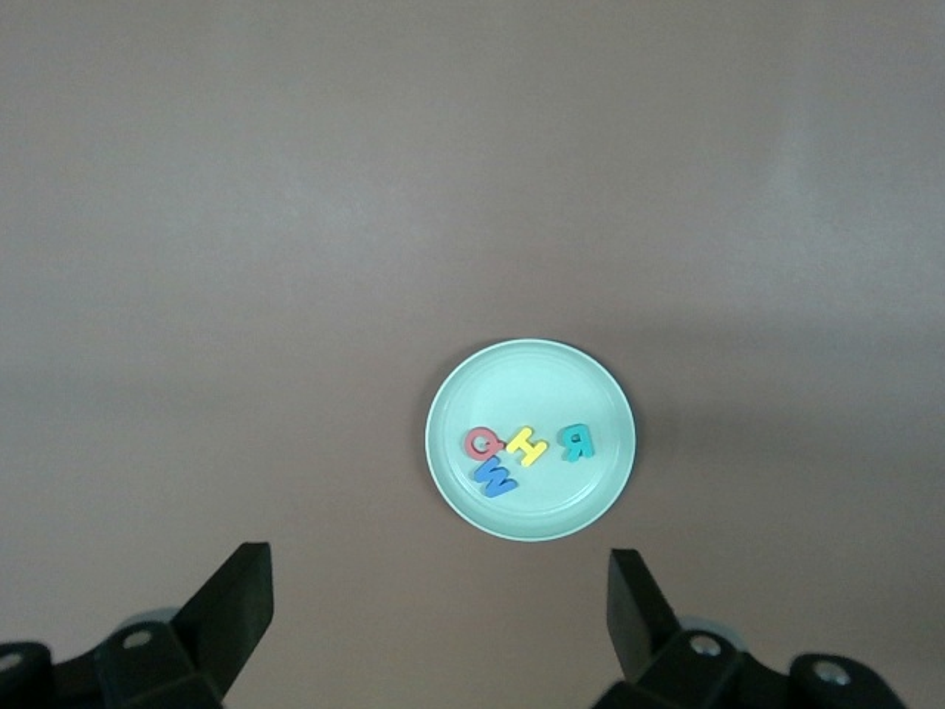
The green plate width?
I'd say 201 millimeters.
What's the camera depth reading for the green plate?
558 millimeters, roughly.
